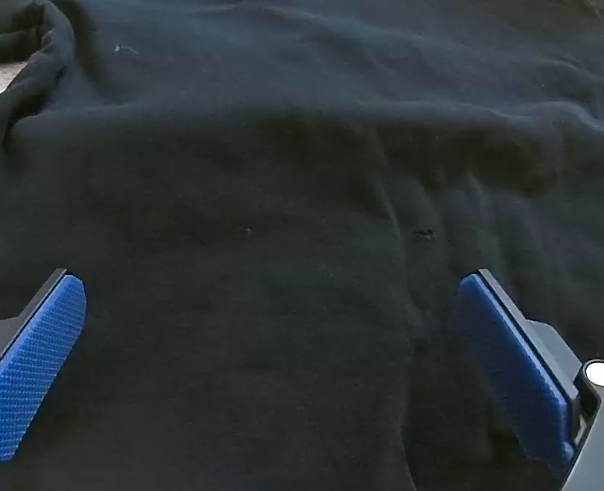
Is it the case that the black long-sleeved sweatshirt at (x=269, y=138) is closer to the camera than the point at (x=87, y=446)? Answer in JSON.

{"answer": false}

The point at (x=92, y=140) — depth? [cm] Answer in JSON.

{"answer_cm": 15.2}

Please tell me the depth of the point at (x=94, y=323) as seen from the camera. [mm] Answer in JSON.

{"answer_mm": 135}

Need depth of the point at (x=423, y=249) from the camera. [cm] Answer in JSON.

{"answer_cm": 16.5}

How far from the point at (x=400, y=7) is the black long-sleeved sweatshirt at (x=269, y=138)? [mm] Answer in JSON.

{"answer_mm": 149}

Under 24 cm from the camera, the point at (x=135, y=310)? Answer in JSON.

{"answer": true}

